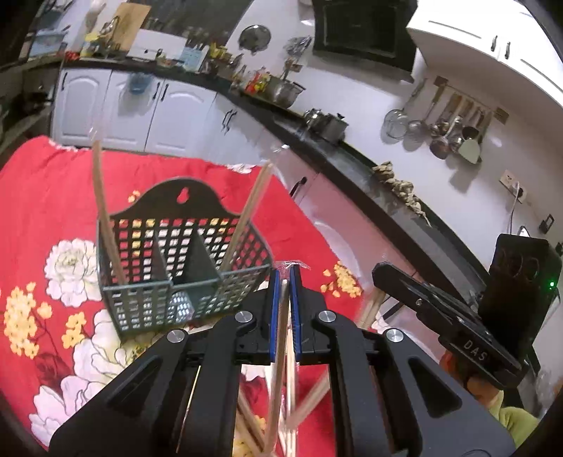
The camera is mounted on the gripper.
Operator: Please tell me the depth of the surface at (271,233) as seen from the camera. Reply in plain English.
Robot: Somewhere near 45.2 cm.
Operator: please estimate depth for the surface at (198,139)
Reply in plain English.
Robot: 150.5 cm, roughly.
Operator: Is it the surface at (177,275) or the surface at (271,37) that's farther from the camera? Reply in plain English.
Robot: The farther one is the surface at (271,37).
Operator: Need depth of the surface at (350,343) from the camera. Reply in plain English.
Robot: Roughly 6.2 cm from the viewpoint.
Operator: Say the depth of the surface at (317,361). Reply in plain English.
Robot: I'd estimate 6.4 cm.
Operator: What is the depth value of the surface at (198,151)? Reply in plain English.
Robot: About 150.4 cm.
